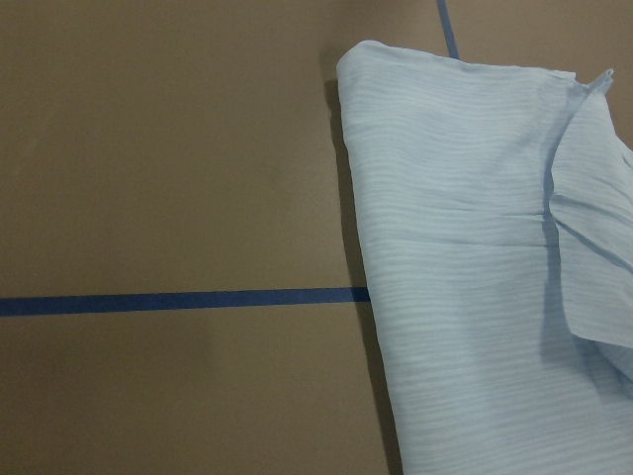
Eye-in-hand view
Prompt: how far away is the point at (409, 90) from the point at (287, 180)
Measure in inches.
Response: 5.1 inches

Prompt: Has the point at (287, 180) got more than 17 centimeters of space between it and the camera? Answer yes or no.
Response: yes

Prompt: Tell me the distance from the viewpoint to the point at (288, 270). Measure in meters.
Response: Close to 0.297 meters.

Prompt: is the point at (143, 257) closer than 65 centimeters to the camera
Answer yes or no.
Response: yes

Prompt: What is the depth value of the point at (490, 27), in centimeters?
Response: I'd say 44.0 centimeters.

